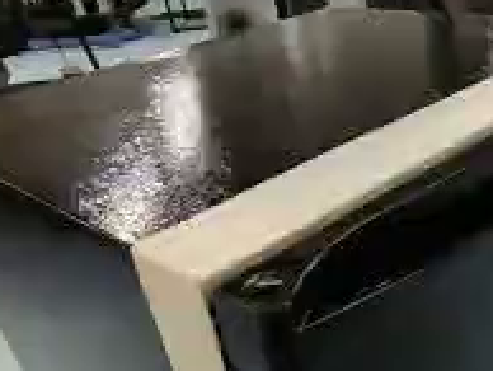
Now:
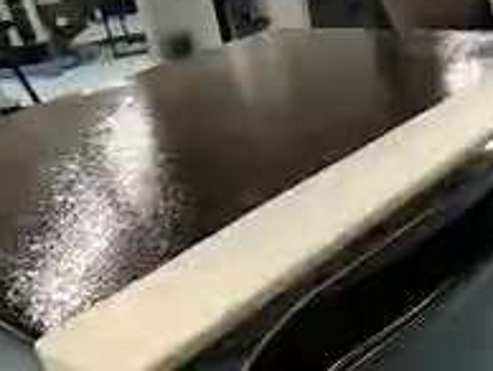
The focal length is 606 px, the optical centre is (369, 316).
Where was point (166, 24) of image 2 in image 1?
[225, 1]
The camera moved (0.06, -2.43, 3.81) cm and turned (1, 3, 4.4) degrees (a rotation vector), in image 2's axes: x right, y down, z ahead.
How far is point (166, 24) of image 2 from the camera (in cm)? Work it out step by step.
Match in image 1: (225, 1)
Lens distortion: small
Corrected for the turn = (225, 1) rotated by (-1, -3, -4.4) degrees = (169, 23)
Parallax in x = 169 - 166 = 3 px, too small to triangulate
Depth ≈ 336.6 cm
